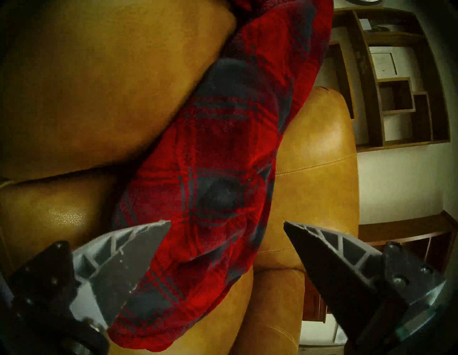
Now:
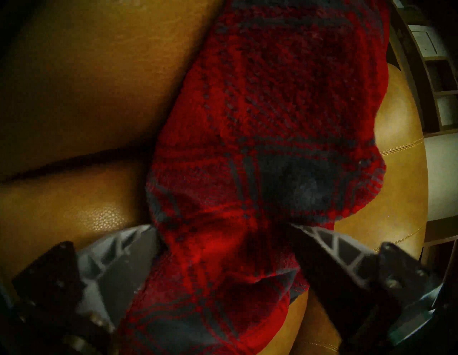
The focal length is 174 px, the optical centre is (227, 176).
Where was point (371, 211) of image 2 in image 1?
[303, 211]
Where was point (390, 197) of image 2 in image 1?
[320, 201]
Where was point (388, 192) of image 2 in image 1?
[318, 197]
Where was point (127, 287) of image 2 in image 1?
on the gripper
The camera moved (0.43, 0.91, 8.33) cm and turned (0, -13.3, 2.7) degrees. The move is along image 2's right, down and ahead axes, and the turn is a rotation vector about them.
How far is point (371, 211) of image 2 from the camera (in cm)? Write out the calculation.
Match in image 1: (303, 211)
Lens distortion: too large to triangulate
Estimated depth ≈ 43.0 cm
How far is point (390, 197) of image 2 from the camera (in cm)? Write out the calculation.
Match in image 1: (320, 201)
Lens distortion: too large to triangulate
Estimated depth ≈ 41.5 cm
